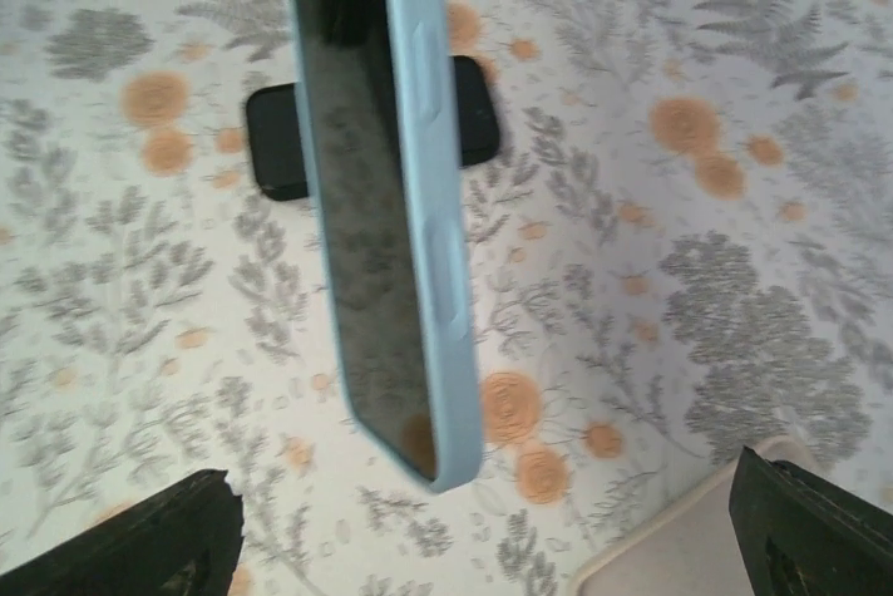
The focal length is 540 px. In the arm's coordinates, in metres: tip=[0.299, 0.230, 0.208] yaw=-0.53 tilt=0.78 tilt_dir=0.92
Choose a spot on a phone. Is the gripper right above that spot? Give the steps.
Phone: pixel (375, 88)
Spot straight below the gripper: (457, 492)
Gap right in the image ≈ -0.026 m
Gap up in the image ≈ 0.082 m
Image right, in the arm's axes = (cos(yaw), sin(yaw)) = (cos(-0.53), sin(-0.53)) = (0.863, -0.506)
Image up, in the arm's axes = (-sin(yaw), cos(yaw)) = (0.506, 0.863)
Move = gap right × image right + gap up × image up = -0.026 × (0.863, -0.506) + 0.082 × (0.506, 0.863) = (0.019, 0.084) m
New position = tip + move = (0.299, 0.230) + (0.019, 0.084) = (0.318, 0.314) m
Length of the move = √(0.019² + 0.084²) = 0.086 m
Lined up (within 0.02 m)? 0.086 ≥ 0.02, so no
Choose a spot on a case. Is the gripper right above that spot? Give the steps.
Case: pixel (427, 113)
Spot straight below the gripper: (457, 492)
Gap right in the image ≈ -0.016 m
Gap up in the image ≈ 0.072 m
Image right, in the arm's axes = (cos(yaw), sin(yaw)) = (cos(-0.53), sin(-0.53)) = (0.863, -0.506)
Image up, in the arm's axes = (-sin(yaw), cos(yaw)) = (0.506, 0.863)
Move = gap right × image right + gap up × image up = -0.016 × (0.863, -0.506) + 0.072 × (0.506, 0.863) = (0.023, 0.070) m
New position = tip + move = (0.299, 0.230) + (0.023, 0.070) = (0.322, 0.300) m
Length of the move = √(0.023² + 0.070²) = 0.074 m
Lined up (within 0.02 m)? 0.074 ≥ 0.02, so no
